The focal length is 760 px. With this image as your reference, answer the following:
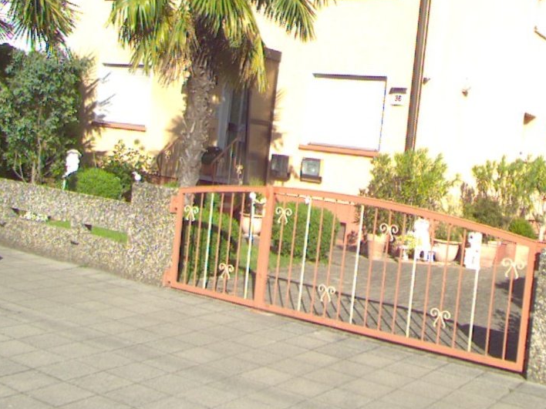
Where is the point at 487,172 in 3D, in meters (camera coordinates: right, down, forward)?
(3.68, -0.51, 12.79)

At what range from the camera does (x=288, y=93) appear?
14.1 metres

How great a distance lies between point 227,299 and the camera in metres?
7.17

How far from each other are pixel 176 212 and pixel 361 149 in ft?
20.5

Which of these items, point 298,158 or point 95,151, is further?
point 95,151

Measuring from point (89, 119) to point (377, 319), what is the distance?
11.8m

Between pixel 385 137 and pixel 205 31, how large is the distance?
460 centimetres

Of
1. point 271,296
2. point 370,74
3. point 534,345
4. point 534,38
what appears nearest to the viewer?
point 534,345

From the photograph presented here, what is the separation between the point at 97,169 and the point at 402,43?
20.4 feet

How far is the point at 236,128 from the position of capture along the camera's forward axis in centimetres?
1500

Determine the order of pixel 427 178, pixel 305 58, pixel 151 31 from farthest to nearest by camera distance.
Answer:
pixel 305 58, pixel 427 178, pixel 151 31

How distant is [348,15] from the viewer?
13.3 meters

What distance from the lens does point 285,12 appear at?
9.50 m

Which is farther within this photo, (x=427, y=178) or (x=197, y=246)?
(x=427, y=178)

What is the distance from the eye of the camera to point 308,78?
45.5 feet

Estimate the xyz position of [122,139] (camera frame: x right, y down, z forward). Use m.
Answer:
(-3.21, -1.37, 16.72)

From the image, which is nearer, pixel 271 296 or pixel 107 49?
pixel 271 296

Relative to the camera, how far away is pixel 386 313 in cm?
745

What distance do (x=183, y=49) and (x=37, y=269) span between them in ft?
9.37

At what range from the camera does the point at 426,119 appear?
12278 mm

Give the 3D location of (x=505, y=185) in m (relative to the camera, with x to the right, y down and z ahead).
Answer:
(3.99, -0.31, 12.76)

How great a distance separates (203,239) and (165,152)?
318 inches

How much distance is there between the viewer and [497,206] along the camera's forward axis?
11.9 metres
